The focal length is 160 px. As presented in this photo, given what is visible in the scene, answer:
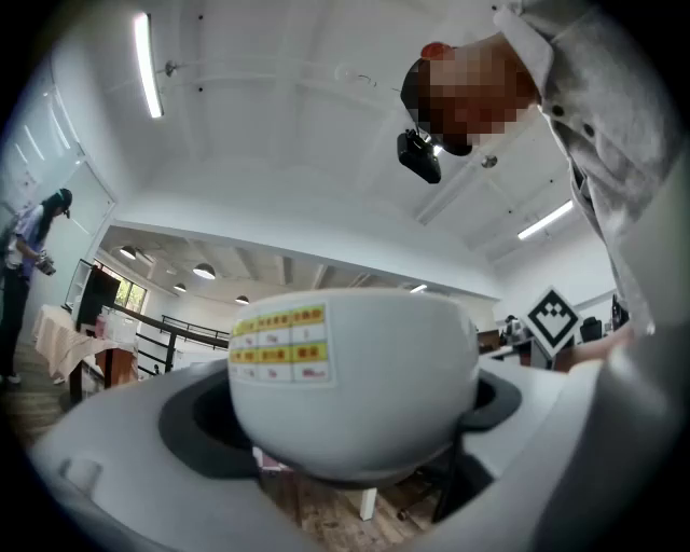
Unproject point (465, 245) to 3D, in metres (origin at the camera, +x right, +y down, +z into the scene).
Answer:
(2.880, -0.745, 3.447)

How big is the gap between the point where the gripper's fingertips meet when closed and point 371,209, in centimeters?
293.7

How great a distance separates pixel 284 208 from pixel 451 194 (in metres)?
2.833

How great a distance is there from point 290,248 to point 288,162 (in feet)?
5.621

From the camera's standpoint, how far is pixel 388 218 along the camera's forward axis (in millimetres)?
2814

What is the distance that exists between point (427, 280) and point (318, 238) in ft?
6.125

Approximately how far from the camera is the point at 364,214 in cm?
265.1

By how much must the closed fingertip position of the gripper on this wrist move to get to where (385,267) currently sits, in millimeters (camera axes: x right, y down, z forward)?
(552, -168, 2252)

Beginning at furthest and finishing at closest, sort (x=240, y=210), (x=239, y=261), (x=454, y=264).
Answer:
(x=239, y=261), (x=454, y=264), (x=240, y=210)

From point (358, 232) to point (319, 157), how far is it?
4.752ft

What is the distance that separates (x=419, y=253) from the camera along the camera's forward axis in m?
2.751

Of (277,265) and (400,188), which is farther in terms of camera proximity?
(277,265)

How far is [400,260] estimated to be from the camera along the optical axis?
2.522m

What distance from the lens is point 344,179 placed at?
8.831 ft

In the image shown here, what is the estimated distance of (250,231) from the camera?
6.231 ft

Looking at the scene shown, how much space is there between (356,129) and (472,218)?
9.540 feet

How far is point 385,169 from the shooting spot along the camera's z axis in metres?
2.424

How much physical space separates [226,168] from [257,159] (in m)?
0.557

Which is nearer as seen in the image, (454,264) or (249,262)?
(454,264)

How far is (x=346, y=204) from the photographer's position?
2.599 m

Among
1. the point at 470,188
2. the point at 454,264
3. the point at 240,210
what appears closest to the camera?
the point at 240,210

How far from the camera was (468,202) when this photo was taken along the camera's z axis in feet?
8.523

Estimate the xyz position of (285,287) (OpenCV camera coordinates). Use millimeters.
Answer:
(-2870, 541, 7206)

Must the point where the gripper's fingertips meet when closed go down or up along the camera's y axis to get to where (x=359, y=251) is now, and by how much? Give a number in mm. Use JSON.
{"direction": "up", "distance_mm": 398}

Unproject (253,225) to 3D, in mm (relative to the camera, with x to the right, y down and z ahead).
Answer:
(-1244, -663, 1942)

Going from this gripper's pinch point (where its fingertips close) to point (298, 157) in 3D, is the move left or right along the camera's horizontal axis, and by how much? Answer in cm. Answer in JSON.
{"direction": "left", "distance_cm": 84.5}

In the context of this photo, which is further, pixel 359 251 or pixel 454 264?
pixel 454 264
